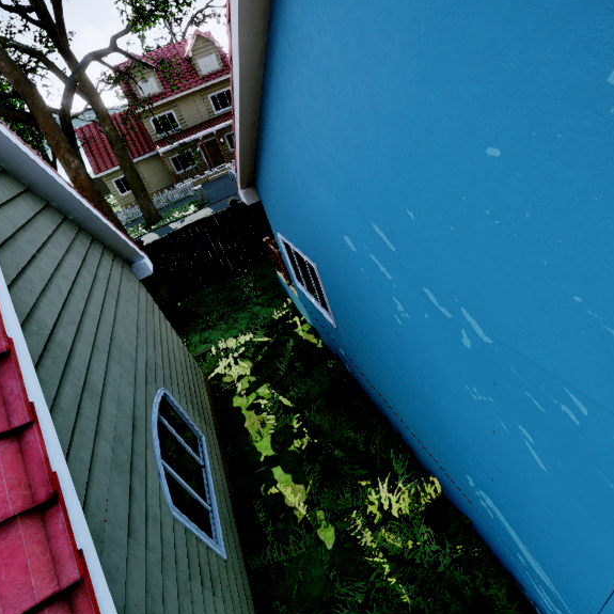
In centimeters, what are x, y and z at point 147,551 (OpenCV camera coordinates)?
(-132, 202, 281)

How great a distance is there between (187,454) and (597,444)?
462cm

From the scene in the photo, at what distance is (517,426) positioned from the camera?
254 cm

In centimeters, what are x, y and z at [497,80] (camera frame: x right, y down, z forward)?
(79, -95, 144)

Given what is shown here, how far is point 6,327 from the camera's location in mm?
2015

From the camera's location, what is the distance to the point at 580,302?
5.24 ft

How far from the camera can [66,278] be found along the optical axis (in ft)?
12.4

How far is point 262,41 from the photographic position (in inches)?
128

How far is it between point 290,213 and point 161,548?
179 inches

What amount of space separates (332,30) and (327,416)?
585 cm

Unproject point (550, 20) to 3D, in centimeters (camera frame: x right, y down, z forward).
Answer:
(83, -98, 118)

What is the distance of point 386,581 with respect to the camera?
444 centimetres

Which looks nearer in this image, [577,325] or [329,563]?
[577,325]

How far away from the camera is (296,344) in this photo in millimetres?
8549

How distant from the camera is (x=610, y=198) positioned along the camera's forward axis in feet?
4.20

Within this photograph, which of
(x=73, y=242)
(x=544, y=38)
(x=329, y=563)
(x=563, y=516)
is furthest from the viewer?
(x=329, y=563)

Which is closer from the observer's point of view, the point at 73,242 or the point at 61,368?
the point at 61,368

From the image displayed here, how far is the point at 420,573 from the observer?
4.57m

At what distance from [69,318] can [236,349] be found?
615cm

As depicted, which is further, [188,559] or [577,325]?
[188,559]

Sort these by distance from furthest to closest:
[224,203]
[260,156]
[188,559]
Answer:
[224,203] > [260,156] > [188,559]

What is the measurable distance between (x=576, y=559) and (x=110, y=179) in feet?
109

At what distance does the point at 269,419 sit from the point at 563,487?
216 inches
